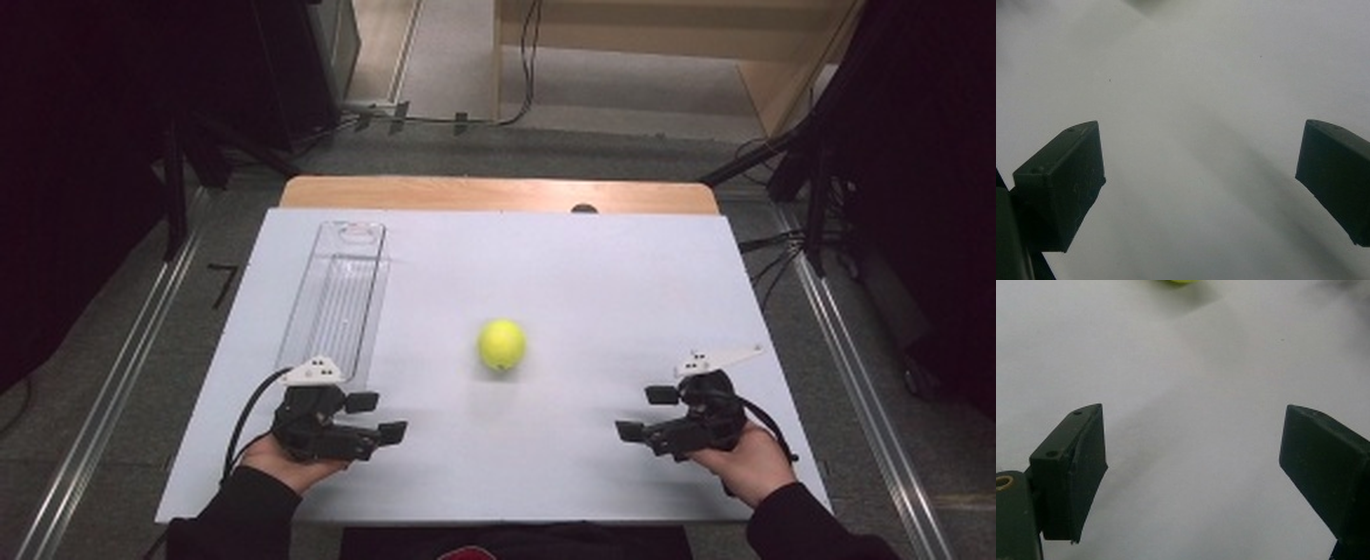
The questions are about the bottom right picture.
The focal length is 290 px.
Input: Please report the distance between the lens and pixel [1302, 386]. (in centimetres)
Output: Approx. 23.4 cm.
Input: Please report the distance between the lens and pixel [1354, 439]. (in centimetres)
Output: Approx. 7.8 cm.
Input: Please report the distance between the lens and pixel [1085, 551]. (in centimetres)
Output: Approx. 12.4 cm.
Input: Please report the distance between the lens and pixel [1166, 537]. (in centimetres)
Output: Approx. 14.1 cm.
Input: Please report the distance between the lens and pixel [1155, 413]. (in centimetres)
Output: Approx. 16.9 cm.
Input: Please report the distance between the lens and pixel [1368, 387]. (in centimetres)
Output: Approx. 27.0 cm.
